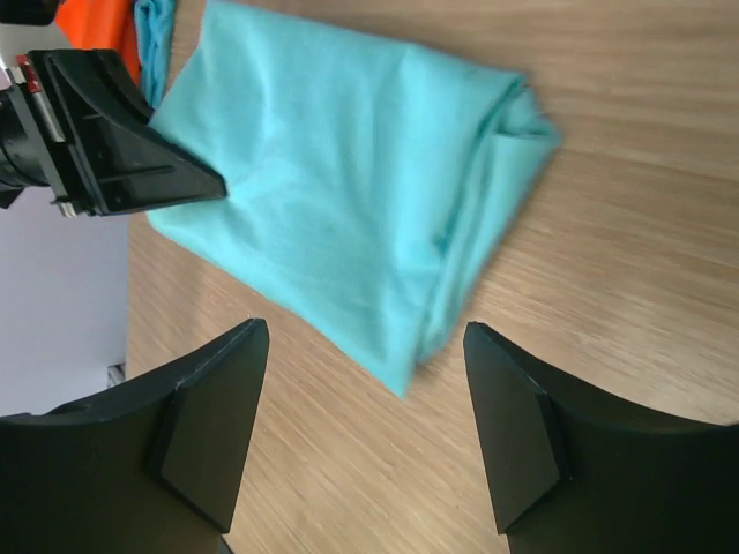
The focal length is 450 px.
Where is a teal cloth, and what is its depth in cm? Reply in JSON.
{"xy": [378, 161], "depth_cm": 25.9}
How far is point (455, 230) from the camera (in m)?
0.250
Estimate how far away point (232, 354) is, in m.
0.115
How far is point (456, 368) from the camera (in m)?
0.284
